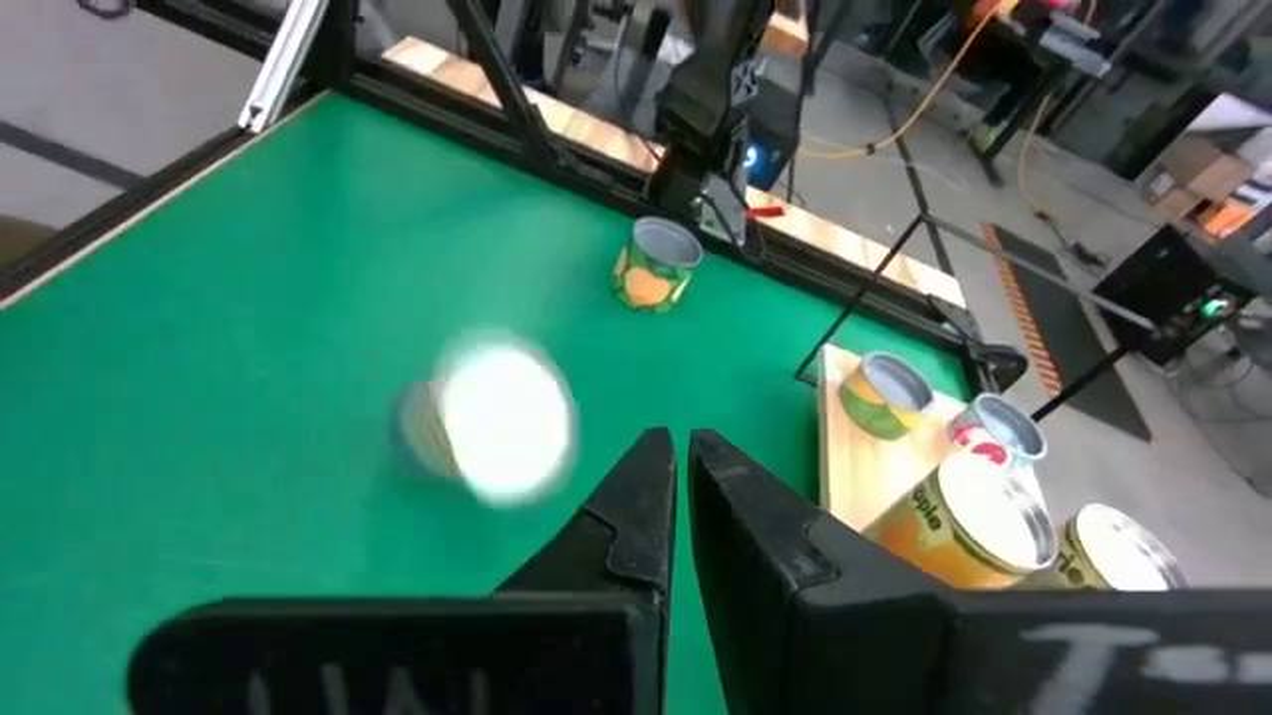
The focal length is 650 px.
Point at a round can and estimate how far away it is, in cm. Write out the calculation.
Pixel: (885, 390)
Edge pixels: (853, 369), (917, 423)
Size in the image = √((917 - 853)² + (423 - 369)²) = 84 px
Physical size ≈ 6.1 cm
Depth = focal length · physical size / size in the image = 650 · 6.1 / 84 = 47.2 cm
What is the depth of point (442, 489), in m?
0.395
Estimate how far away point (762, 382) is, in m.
0.570
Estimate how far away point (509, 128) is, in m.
0.690
